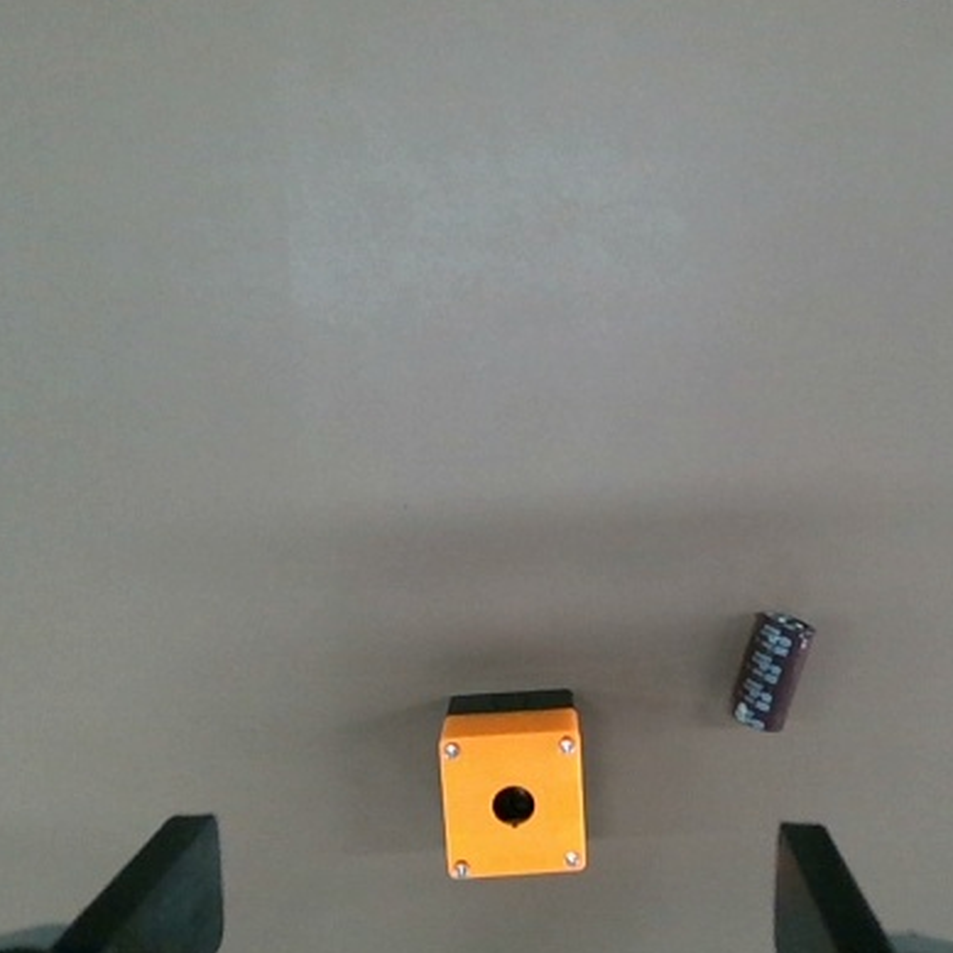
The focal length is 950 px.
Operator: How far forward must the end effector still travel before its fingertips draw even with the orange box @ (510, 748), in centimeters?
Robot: 31.3 centimeters
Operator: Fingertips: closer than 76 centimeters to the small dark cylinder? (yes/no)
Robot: yes
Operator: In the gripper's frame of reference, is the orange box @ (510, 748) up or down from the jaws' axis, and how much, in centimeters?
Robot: down: 10.4 centimeters
